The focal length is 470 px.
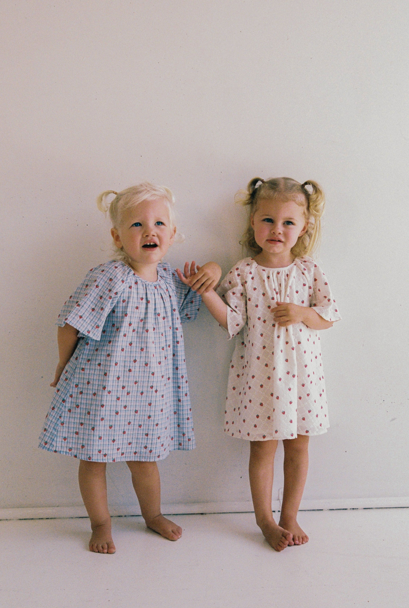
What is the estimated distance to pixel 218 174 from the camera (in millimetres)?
1376

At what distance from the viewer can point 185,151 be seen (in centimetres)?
136

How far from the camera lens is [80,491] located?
4.26 feet

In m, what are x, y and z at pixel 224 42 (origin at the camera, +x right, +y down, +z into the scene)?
(0.06, -0.74, 1.34)

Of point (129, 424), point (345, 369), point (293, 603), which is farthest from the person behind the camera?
point (345, 369)

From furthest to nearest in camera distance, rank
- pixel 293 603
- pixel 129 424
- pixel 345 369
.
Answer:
pixel 345 369
pixel 129 424
pixel 293 603

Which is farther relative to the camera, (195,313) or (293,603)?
(195,313)

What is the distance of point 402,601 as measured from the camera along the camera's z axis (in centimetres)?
104

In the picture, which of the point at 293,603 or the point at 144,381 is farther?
the point at 144,381

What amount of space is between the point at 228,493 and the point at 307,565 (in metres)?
0.35

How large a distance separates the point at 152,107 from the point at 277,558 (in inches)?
49.5

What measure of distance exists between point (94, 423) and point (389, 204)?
1060 mm

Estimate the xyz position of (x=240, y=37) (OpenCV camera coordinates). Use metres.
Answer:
(0.10, -0.76, 1.34)

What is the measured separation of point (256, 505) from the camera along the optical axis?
4.33 ft

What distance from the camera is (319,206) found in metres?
1.35

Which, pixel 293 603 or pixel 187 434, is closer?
pixel 293 603

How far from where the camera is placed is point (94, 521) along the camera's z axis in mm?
1274

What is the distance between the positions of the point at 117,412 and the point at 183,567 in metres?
0.41

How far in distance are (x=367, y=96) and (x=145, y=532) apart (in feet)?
4.63

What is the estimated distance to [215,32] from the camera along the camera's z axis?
1332 mm

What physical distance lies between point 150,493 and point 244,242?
0.76 meters

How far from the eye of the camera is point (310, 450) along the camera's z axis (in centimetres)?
146

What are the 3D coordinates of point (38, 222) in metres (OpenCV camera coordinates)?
(-0.48, -0.23, 1.35)
